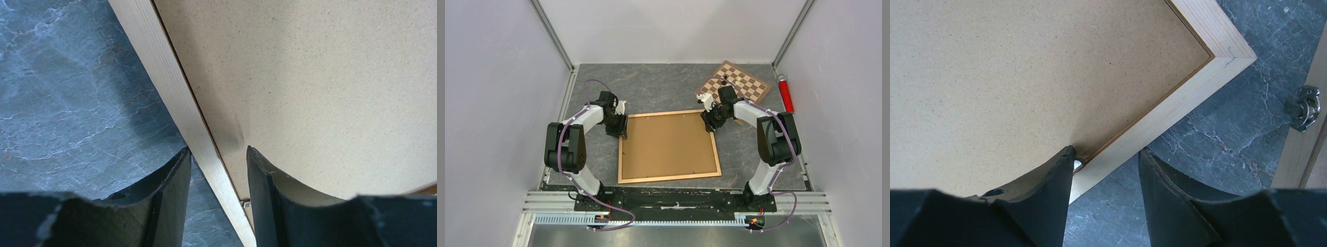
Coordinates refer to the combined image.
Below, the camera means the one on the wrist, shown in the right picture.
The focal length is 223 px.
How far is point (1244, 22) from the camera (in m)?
0.124
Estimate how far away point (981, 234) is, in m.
0.046
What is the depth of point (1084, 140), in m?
0.154
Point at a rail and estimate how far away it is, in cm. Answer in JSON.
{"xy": [1179, 98], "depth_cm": 13.5}
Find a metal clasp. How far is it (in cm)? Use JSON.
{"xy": [1304, 105], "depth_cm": 12.0}
